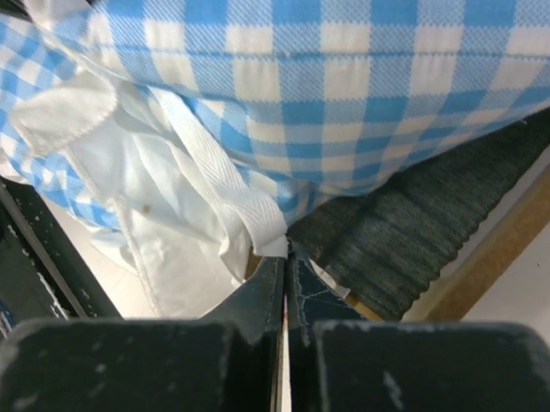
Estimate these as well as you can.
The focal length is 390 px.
Which is further off, the surface at (x=445, y=167) or the surface at (x=351, y=119)?

surface at (x=445, y=167)

What's nearer the camera in this picture, the surface at (x=22, y=252) or the surface at (x=275, y=100)?

surface at (x=275, y=100)

quick q: the surface at (x=208, y=250) farther from cam than the surface at (x=32, y=262)? (Y/N)

N

Report the depth value at the surface at (x=428, y=266). Use centimeters. Number only.

17.0

I want to know how far the surface at (x=351, y=119) is from the surface at (x=275, y=100). Use centimeters. Number only.

2.1

What distance separates the surface at (x=22, y=252) from the surface at (x=32, y=262) (centimeters)? Number only.

1.8

Can you measure the surface at (x=445, y=167) to the surface at (x=428, y=266) (centimeters)? Number only.

4.5

